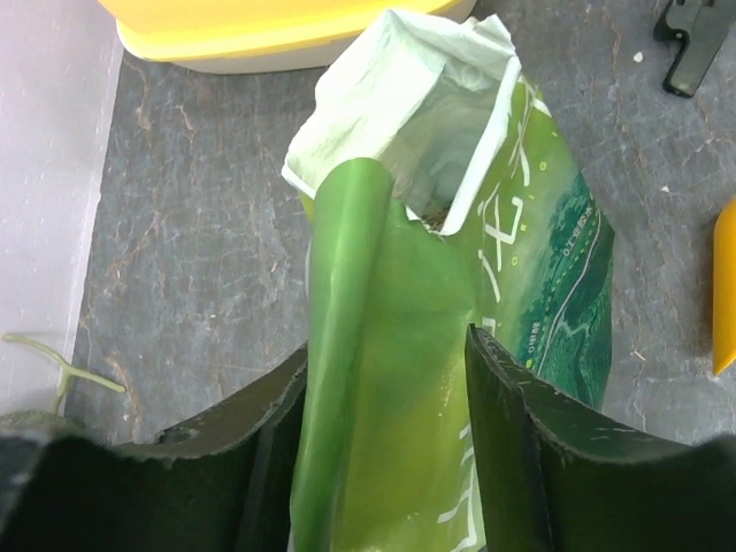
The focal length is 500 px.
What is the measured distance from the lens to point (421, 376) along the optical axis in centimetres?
14.2

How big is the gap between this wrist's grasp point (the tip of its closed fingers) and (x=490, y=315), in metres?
0.058

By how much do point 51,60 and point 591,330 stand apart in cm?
60.2

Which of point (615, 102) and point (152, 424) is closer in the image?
point (615, 102)

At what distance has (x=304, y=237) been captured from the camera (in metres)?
0.456

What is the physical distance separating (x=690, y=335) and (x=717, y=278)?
0.050m

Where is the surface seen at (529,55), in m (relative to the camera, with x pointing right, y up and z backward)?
(0.125, 0.171, -0.375)

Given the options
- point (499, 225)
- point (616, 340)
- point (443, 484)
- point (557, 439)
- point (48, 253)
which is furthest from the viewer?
point (48, 253)

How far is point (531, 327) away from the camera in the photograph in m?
0.221

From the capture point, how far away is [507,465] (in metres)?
0.099

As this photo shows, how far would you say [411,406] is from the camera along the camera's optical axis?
141 millimetres

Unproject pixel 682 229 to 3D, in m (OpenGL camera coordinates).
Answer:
(0.211, 0.031, -0.315)

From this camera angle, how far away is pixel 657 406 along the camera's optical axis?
312 millimetres

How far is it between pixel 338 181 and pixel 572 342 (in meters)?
0.183

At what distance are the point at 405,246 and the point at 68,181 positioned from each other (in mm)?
573

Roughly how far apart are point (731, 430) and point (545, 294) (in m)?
0.185

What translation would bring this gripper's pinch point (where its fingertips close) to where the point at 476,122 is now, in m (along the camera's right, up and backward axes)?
(0.030, 0.076, -0.033)

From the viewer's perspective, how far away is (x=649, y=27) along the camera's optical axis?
1.105 feet

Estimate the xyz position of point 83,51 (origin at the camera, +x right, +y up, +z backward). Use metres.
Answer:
(-0.317, 0.252, -0.579)

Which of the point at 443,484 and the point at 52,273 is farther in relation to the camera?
the point at 52,273

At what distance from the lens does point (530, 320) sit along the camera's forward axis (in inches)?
8.60

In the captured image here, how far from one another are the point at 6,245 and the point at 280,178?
299mm

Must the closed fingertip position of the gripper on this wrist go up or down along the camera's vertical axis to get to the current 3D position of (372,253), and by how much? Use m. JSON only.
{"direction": "up", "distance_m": 0.024}

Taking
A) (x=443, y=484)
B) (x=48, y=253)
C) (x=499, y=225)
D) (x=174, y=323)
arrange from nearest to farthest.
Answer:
(x=443, y=484) < (x=499, y=225) < (x=174, y=323) < (x=48, y=253)

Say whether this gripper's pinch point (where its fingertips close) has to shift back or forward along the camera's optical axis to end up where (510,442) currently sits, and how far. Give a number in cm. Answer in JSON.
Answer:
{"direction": "back", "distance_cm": 5.3}

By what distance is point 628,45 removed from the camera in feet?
1.122

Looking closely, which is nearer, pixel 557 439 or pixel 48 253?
pixel 557 439
